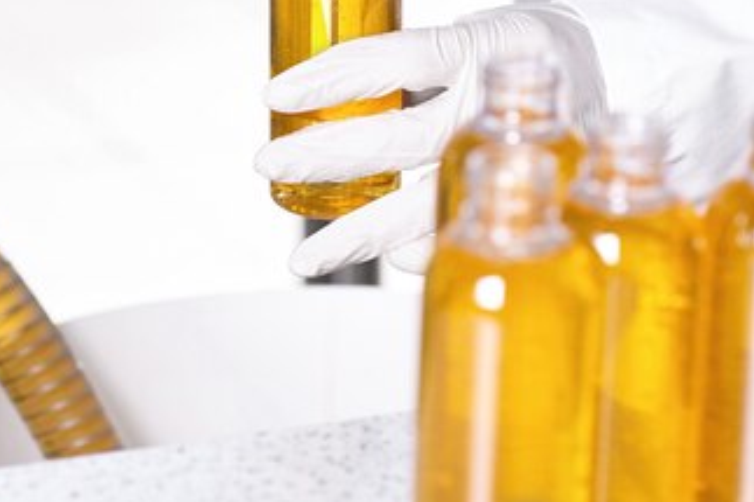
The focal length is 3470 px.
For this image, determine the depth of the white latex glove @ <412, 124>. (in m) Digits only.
1.37
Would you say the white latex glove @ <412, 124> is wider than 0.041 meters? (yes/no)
Yes
